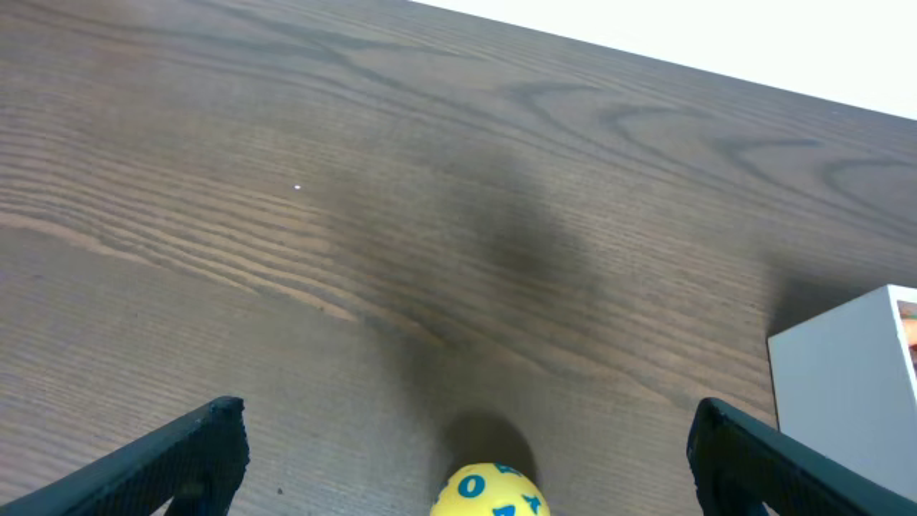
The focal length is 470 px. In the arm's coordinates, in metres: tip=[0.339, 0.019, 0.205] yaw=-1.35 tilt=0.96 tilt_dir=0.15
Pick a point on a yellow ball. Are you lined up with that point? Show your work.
Yellow ball: at (489, 489)
Spot straight below the gripper: (428, 481)
Offset right in the picture ~ 0.029 m
Offset up in the picture ~ -0.006 m
Picture right, in the arm's axes = (cos(yaw), sin(yaw)) = (cos(-1.35), sin(-1.35)) = (0.219, -0.976)
Picture up, in the arm's axes = (-sin(yaw), cos(yaw)) = (0.976, 0.219)
Move = offset right * picture right + offset up * picture up = 0.029 * (0.219, -0.976) + (-0.006) * (0.976, 0.219) = (0.000, -0.030) m
Goal = tip + move = (0.339, 0.019) + (0.000, -0.030) = (0.339, -0.011) m
Length of the move = sqrt(0.000**2 + (-0.030)**2) = 0.030 m
Lined up (within 0.02 m)? 0.030 >= 0.02, so no
